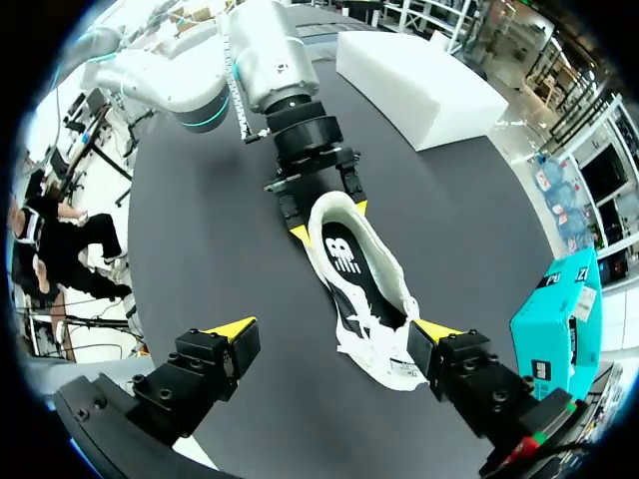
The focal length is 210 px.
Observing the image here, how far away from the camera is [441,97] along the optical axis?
0.255 m

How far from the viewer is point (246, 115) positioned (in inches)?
15.90

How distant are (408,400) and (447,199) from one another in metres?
0.375

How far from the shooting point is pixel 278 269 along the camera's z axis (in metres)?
0.312

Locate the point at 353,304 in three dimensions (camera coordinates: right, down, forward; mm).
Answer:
(21, 65, 223)

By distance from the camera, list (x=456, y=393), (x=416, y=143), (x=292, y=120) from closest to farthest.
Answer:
(x=456, y=393) < (x=292, y=120) < (x=416, y=143)

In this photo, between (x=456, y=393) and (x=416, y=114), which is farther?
(x=416, y=114)

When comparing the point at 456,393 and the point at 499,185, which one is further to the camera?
the point at 499,185

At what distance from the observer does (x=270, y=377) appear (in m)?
0.267

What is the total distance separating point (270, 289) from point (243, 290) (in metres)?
0.045

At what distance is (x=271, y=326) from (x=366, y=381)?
0.560 ft

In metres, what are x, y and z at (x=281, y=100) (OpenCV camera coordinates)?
(-0.062, -0.168, 0.194)

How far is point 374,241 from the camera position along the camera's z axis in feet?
0.802

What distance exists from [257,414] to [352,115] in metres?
0.621

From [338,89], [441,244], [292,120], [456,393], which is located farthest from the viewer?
[338,89]

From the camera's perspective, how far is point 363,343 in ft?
0.763

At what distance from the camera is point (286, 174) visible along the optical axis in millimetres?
249

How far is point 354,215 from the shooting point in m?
0.245

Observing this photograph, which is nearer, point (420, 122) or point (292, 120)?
point (292, 120)

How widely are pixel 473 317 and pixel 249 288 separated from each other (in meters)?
0.389

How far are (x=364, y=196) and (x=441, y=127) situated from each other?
238mm

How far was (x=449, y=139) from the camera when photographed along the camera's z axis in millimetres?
382

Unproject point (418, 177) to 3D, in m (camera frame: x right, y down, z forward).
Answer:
(0.164, -0.133, 0.370)
